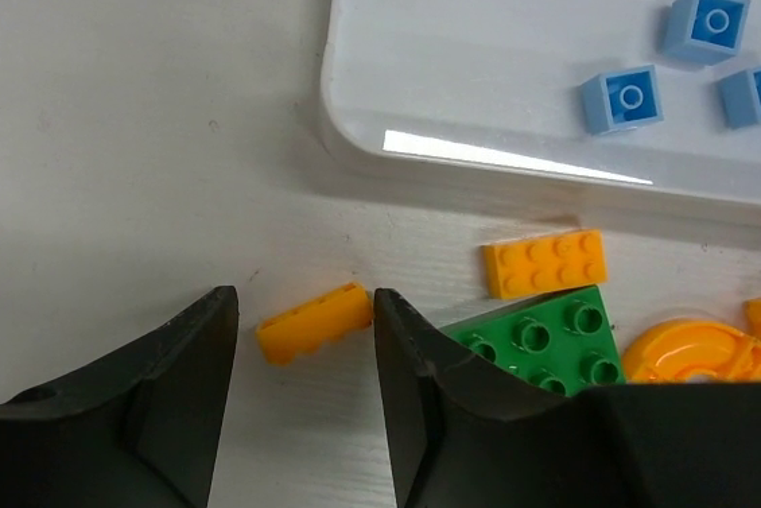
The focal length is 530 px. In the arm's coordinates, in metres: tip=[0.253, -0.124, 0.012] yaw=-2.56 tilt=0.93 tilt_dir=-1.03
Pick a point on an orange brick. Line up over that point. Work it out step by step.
Orange brick: pixel (547, 264)
Spot straight below the gripper: (312, 299)
Offset right in the picture ≈ 0.067 m
Offset up in the picture ≈ 0.010 m
Picture right, in the arm's axes = (cos(yaw), sin(yaw)) = (cos(-2.56), sin(-2.56)) = (-0.836, -0.549)
Picture up, in the arm's axes = (-sin(yaw), cos(yaw)) = (0.549, -0.836)
Move = offset right * picture right + offset up * picture up = 0.067 * (-0.836, -0.549) + 0.010 * (0.549, -0.836) = (-0.051, -0.045) m
New position = tip + move = (0.253, -0.124) + (-0.051, -0.045) = (0.202, -0.169) m
Length of the move = sqrt((-0.051)^2 + (-0.045)^2) = 0.068 m
Lined up before the move (within 0.02 m)? 0.068 >= 0.02, so no
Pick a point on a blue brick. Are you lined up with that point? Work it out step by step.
Blue brick: pixel (705, 19)
Spot straight below the gripper: (312, 299)
Offset right in the picture ≈ 0.110 m
Offset up in the picture ≈ 0.078 m
Picture right, in the arm's axes = (cos(yaw), sin(yaw)) = (cos(-2.56), sin(-2.56)) = (-0.836, -0.549)
Picture up, in the arm's axes = (-sin(yaw), cos(yaw)) = (0.549, -0.836)
Move = offset right * picture right + offset up * picture up = 0.110 * (-0.836, -0.549) + 0.078 * (0.549, -0.836) = (-0.049, -0.126) m
New position = tip + move = (0.253, -0.124) + (-0.049, -0.126) = (0.204, -0.250) m
Length of the move = sqrt((-0.049)^2 + (-0.126)^2) = 0.135 m
Lined up (within 0.02 m)? 0.135 >= 0.02, so no
